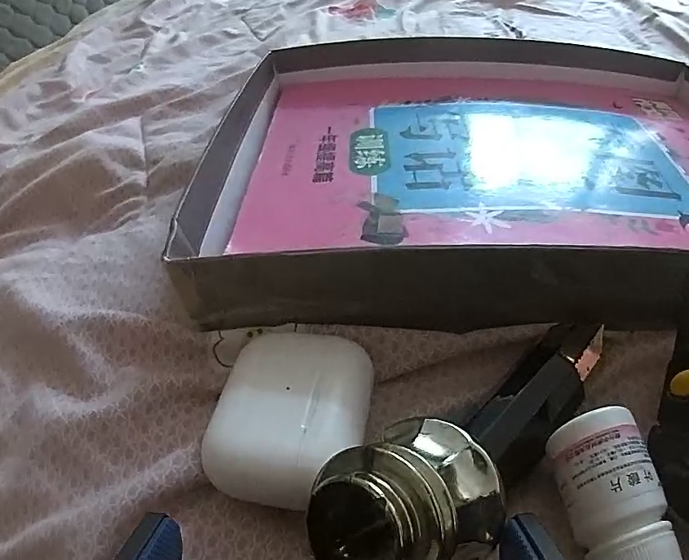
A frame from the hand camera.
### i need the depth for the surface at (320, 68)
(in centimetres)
32.0 centimetres

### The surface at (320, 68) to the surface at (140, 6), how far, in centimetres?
47.9 centimetres

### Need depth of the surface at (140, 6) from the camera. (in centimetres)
61.3 centimetres

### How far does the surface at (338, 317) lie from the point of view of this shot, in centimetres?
16.4 centimetres

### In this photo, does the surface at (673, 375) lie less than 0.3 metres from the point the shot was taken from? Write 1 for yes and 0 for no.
1

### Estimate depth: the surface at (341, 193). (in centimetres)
22.2 centimetres

